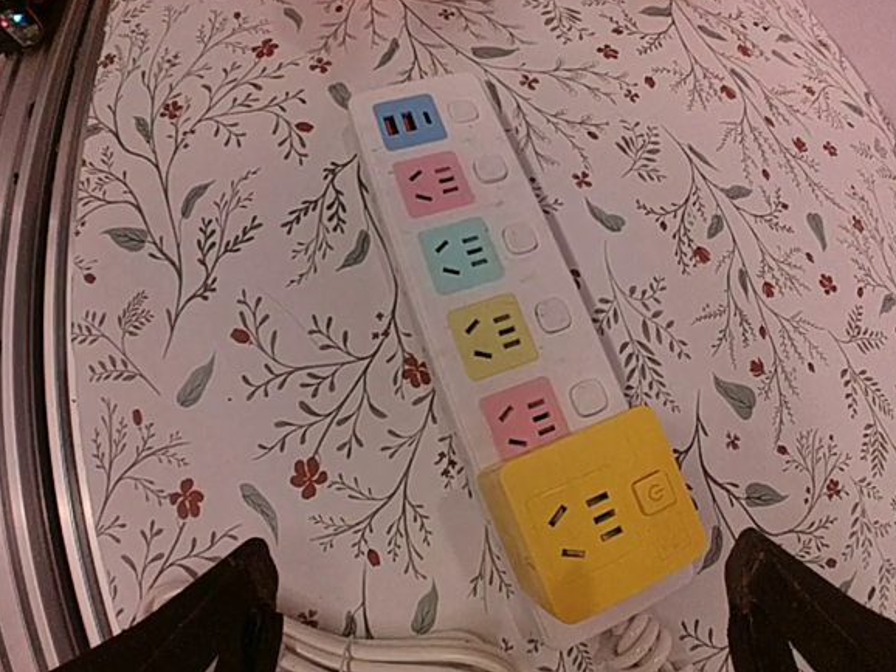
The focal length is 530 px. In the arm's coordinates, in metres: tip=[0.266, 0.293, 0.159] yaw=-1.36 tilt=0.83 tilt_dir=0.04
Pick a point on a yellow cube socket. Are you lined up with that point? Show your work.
Yellow cube socket: at (594, 514)
Going straight down, the gripper lands at: (443, 532)
Gap right in the picture ≈ 0.042 m
Gap up in the picture ≈ 0.008 m
Picture right, in the arm's axes = (cos(yaw), sin(yaw)) = (cos(-1.36), sin(-1.36)) = (0.209, -0.978)
Picture up, in the arm's axes = (-sin(yaw), cos(yaw)) = (0.978, 0.209)
Move = gap right · picture right + gap up · picture up = 0.042 · (0.209, -0.978) + 0.008 · (0.978, 0.209) = (0.017, -0.039) m
New position = tip + move = (0.266, 0.293) + (0.017, -0.039) = (0.283, 0.254) m
Distance to move = √(0.017² + (-0.039)²) = 0.043 m
Lined up (within 0.02 m)? 0.043 ≥ 0.02, so no
